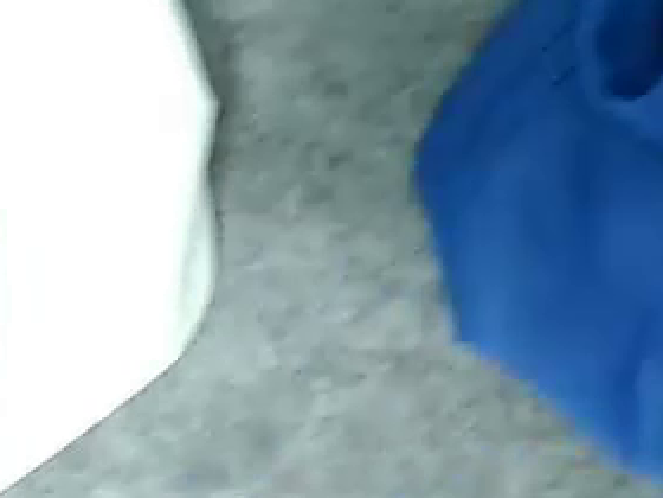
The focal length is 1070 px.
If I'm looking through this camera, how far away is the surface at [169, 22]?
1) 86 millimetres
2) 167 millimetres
2)
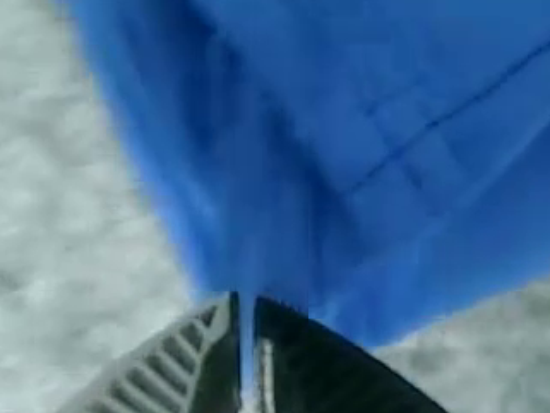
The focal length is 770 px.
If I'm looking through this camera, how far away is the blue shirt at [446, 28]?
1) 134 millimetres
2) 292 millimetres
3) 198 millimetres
1)
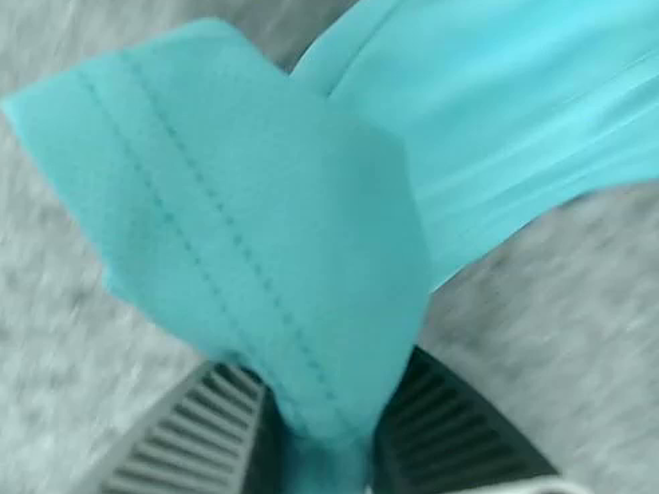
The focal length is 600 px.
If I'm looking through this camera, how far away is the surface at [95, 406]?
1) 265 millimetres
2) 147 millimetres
1)
